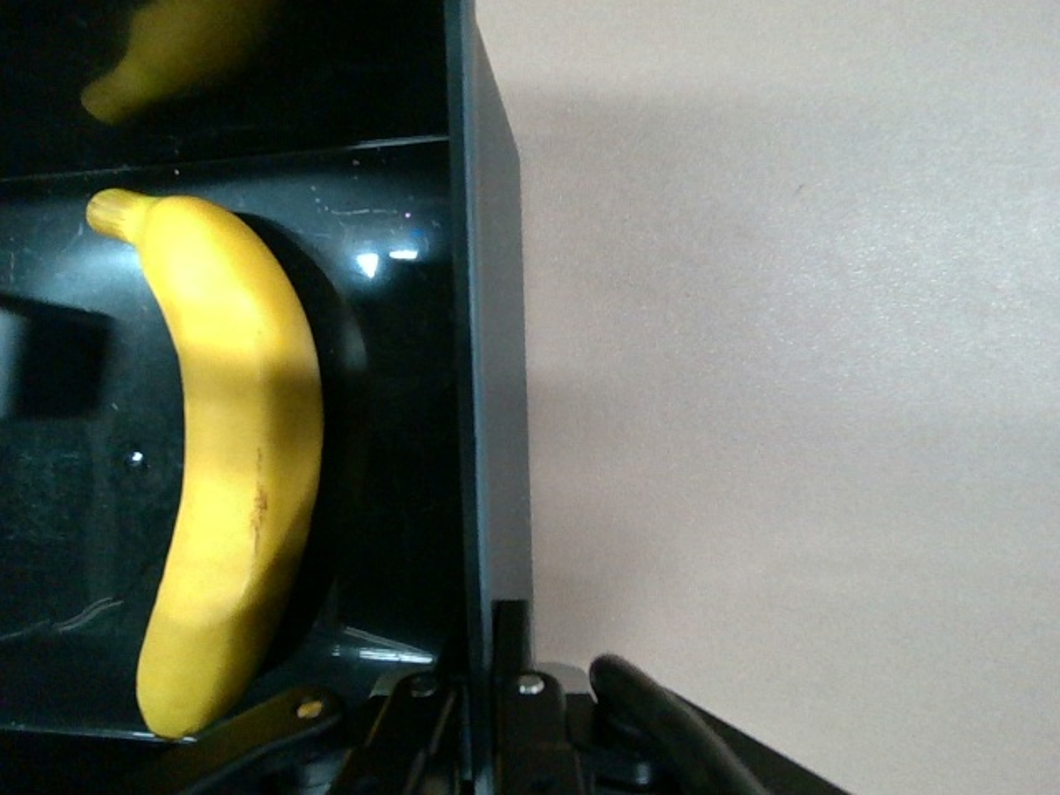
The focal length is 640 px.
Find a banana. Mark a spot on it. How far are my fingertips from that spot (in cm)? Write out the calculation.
Where the fingertips would meet: at (492, 633), depth: about 16.4 cm
Banana: at (226, 297), depth: about 18.8 cm
Ahead = object depth - fingertip depth = 18.8 - 16.4 = 2.4 cm
Right of the fingertips: about -8.0 cm
Down from the fingertips: about -9.0 cm
Distance = sqrt(ahead^2 + right^2 + down^2) = sqrt(2.4^2 + (-8.0)^2 + (-9.0)^2) = 12.3 cm
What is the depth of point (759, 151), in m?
0.203
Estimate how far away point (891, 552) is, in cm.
20.8
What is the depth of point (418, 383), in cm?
22.3
